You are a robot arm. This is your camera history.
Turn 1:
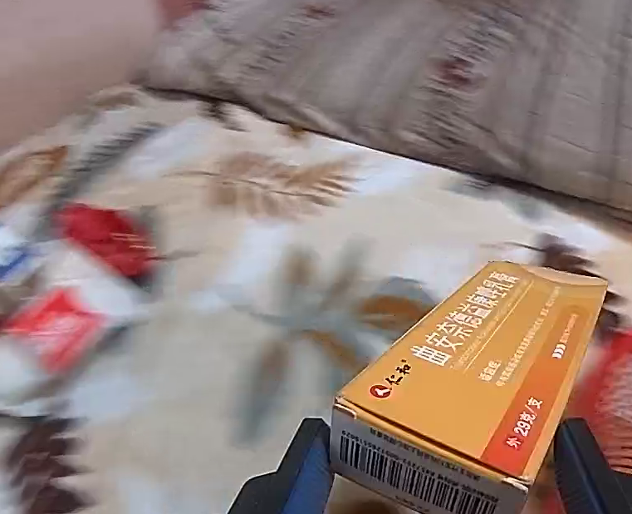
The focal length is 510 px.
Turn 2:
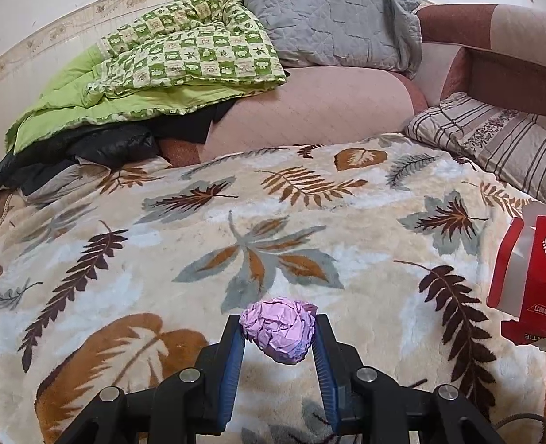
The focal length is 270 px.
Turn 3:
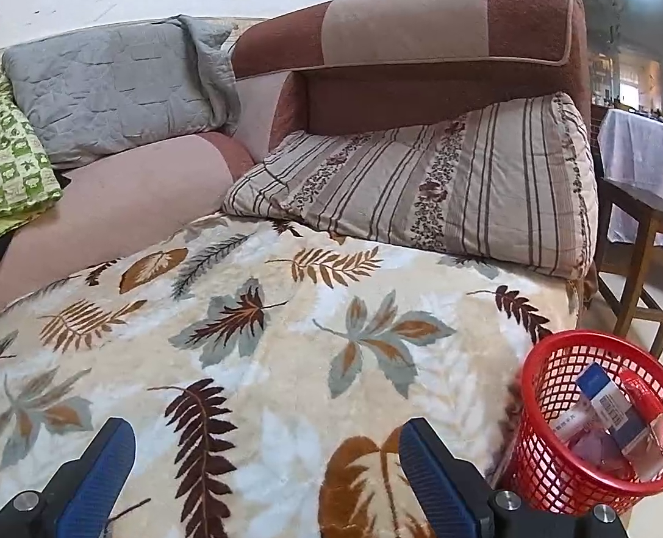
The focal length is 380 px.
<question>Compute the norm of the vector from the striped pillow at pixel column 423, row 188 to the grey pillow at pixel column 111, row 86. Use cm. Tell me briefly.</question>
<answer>About 72.3 centimetres, straight-line.</answer>
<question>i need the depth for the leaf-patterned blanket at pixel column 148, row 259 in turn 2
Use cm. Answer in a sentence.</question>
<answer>Its depth is about 26.7 centimetres.</answer>
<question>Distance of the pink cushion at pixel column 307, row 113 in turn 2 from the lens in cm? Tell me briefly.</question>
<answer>Approximately 62.2 centimetres.</answer>
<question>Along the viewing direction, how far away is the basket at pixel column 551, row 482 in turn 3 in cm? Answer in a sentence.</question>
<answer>It's about 23.9 centimetres away.</answer>
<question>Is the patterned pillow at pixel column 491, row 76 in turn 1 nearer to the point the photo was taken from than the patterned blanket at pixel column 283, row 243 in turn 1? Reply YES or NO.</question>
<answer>NO</answer>
